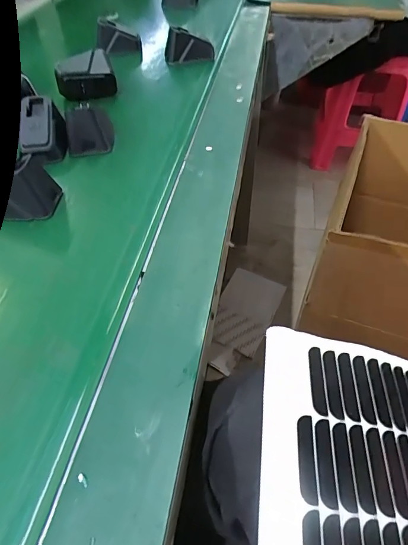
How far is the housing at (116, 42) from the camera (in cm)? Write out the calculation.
Opposite edges: (96, 34), (141, 43)
Real size: about 7.2 cm
Size in pixels = sqrt((141 - 96)^2 + (43 - 34)^2) = 46 px
Focal length: about 370 px
Depth = focal length * real size / size in pixels = 370 * 7.2 / 46 = 57.9 cm
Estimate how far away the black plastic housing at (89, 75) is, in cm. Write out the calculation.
Opposite edges: (56, 83), (113, 70)
Real size: about 7.2 cm
Size in pixels = sqrt((113 - 56)^2 + (83 - 70)^2) = 58 px
Depth = focal length * real size / size in pixels = 370 * 7.2 / 58 = 45.9 cm
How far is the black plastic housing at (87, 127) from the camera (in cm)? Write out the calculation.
Opposite edges: (88, 104), (88, 155)
Real size: about 5.1 cm
Size in pixels = 155 - 104 = 51 px
Depth = focal length * real size / size in pixels = 370 * 5.1 / 51 = 37.0 cm
